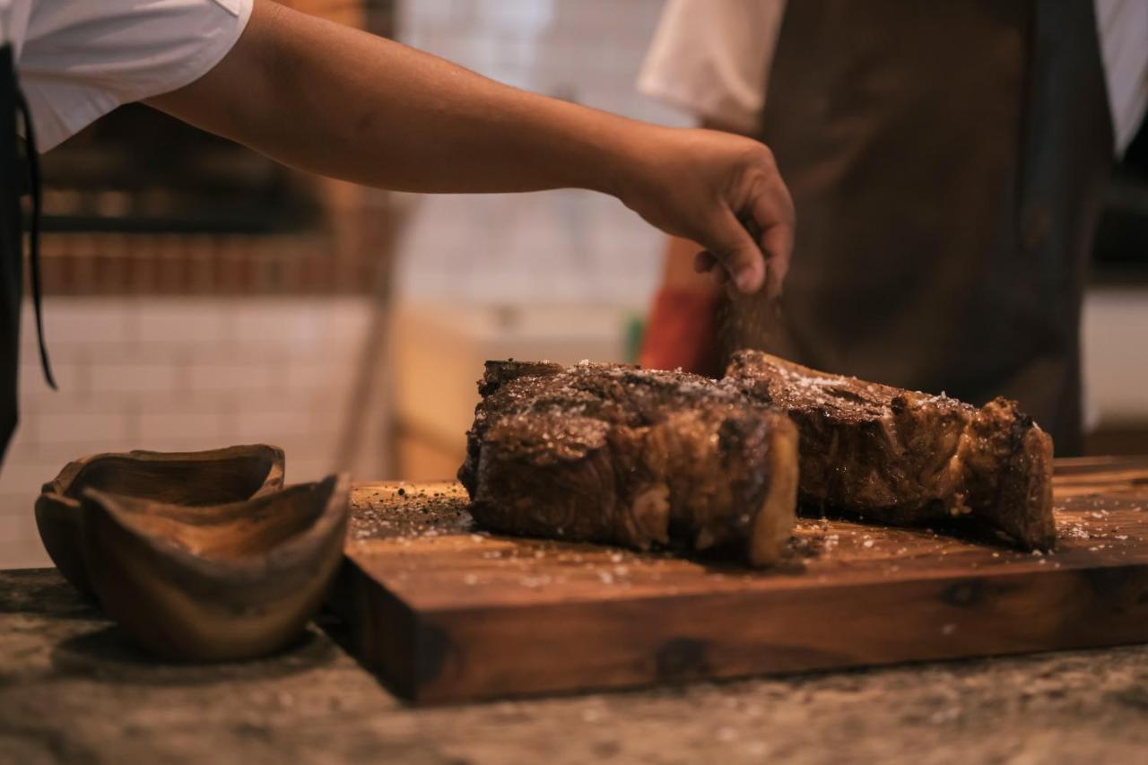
Q: From the camera's point of view, which is nearer: the second steak at (x=910, y=451) or the carved wooden bowl at (x=216, y=568)?
A: carved wooden bowl
